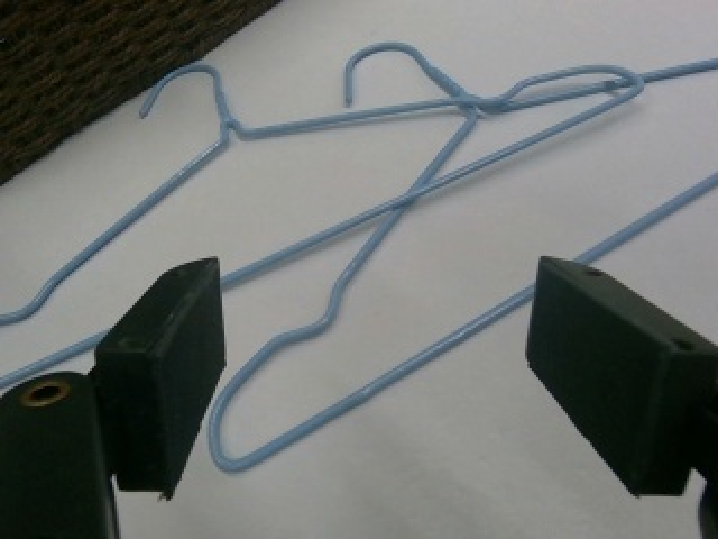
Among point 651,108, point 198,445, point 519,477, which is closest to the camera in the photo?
point 519,477

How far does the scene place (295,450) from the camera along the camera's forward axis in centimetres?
18.8

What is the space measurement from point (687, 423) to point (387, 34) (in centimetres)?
31.6

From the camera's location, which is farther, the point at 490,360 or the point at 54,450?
the point at 490,360

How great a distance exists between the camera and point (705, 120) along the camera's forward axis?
0.248 m

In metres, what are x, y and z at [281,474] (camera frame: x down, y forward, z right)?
(0.078, 0.184, -0.030)

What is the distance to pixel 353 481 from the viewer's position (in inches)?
7.06

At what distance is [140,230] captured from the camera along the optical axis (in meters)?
0.265

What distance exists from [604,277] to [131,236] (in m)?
0.243

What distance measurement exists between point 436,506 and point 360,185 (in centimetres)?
15.6

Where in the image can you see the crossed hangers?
(79,259)

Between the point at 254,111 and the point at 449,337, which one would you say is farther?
the point at 254,111

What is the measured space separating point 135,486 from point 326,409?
12.8 centimetres

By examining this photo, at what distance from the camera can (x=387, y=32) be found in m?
0.330

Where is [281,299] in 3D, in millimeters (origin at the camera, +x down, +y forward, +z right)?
(14, 226, -36)

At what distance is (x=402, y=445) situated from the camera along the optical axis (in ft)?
0.603

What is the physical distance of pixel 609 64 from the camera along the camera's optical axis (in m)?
0.280

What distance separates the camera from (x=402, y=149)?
0.880ft
